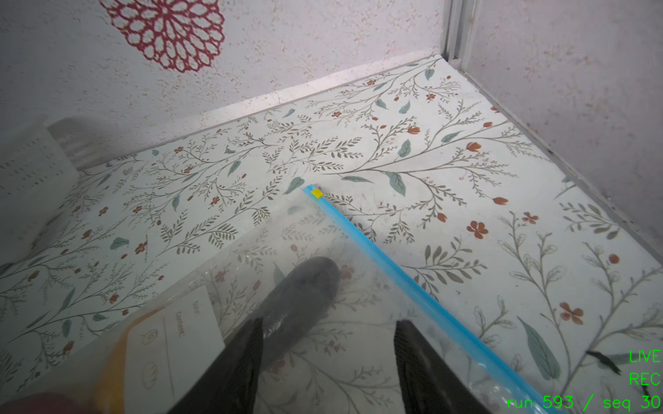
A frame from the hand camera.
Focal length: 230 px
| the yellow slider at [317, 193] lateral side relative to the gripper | left |
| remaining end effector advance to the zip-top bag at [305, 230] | 15.9 centimetres |
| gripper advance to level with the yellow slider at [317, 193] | 18.4 centimetres |
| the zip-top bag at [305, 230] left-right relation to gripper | left |
